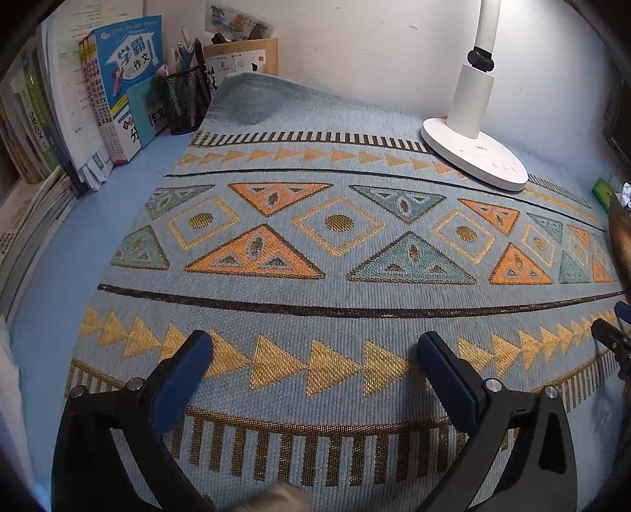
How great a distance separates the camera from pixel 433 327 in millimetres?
117

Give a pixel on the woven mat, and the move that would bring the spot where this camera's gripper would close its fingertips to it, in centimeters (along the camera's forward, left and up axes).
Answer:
[339,252], offset (1.6, -1.6, 4.1)

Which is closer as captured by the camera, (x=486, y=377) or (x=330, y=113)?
(x=486, y=377)

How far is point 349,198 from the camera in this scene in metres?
0.177

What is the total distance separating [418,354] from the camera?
0.345 ft

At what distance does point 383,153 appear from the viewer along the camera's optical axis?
0.728 ft

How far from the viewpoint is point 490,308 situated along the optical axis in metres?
0.121

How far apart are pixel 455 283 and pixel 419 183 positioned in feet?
0.336

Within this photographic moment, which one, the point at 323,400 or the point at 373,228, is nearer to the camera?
the point at 323,400

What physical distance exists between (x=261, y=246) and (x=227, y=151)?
0.475 feet

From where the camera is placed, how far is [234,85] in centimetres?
21.4

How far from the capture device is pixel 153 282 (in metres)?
0.132

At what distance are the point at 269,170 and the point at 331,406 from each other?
0.186 m

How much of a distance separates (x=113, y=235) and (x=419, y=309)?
242mm

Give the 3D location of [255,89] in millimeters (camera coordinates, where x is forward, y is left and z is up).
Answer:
(229, 69, 207)

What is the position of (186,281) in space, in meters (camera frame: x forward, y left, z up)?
(0.134, 0.077, -0.011)

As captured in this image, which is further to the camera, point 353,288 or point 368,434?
point 353,288

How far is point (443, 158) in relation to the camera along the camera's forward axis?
8.93 inches
